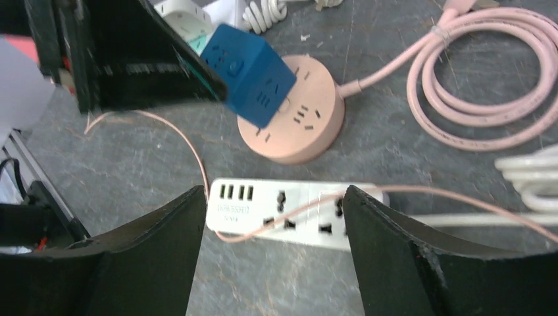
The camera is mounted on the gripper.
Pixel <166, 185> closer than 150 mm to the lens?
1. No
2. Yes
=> 1
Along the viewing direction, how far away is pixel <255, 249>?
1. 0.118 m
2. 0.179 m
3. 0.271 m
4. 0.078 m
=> 3
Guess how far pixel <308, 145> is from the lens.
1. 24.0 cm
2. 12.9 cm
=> 1
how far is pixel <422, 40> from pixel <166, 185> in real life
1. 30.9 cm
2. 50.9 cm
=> 1
